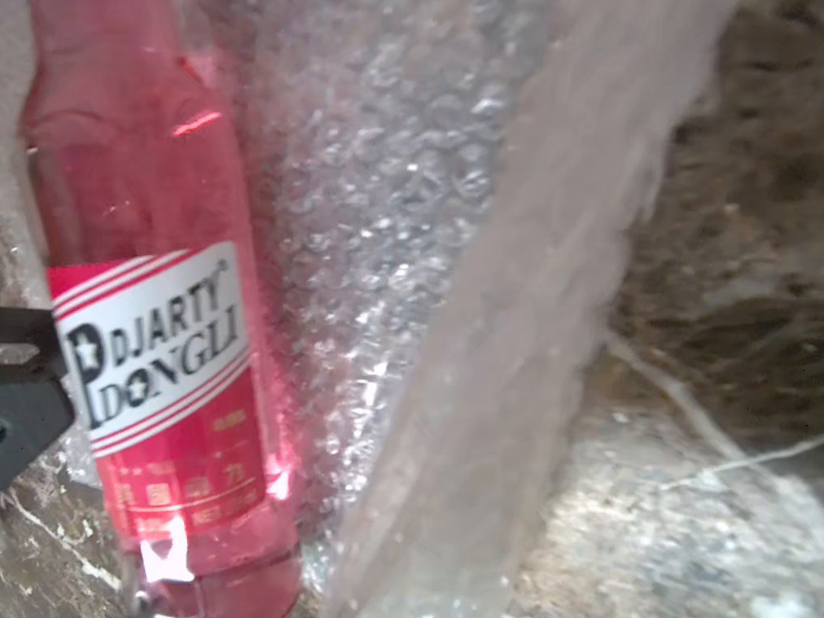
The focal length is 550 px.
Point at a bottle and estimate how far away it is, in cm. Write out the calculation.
Position in the image: (128, 130)
Edge pixels: (49, 276), (251, 237)
Size in pixels = √((251 - 49)² + (276 - 237)²) = 206 px
True size ≈ 4.9 cm
Depth = focal length · true size / size in pixels = 550 · 4.9 / 206 = 13.1 cm
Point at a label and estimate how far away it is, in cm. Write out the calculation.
Position in the image: (150, 317)
Edge pixels: (141, 257), (184, 531)
Size in pixels = √((184 - 141)² + (531 - 257)²) = 277 px
True size ≈ 6.5 cm
Depth = focal length · true size / size in pixels = 550 · 6.5 / 277 = 12.9 cm
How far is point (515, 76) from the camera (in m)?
0.11
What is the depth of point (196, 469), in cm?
13.9
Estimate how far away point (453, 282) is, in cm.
12.8
